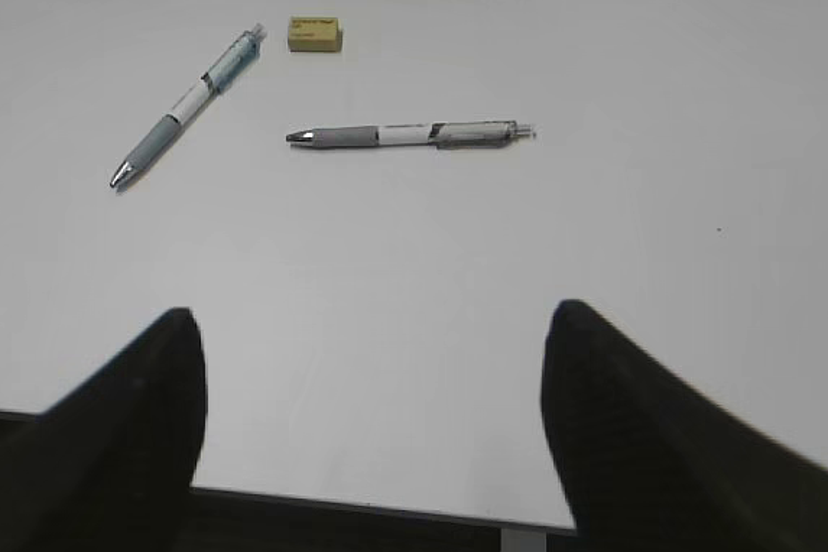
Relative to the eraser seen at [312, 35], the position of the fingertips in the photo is lower.
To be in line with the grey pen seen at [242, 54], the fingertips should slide 79 millimeters left.
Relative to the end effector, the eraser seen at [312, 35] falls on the left.
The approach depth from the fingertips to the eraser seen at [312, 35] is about 362 millimeters.
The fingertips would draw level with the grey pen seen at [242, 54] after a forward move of 354 millimeters.
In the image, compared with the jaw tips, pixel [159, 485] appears lower.
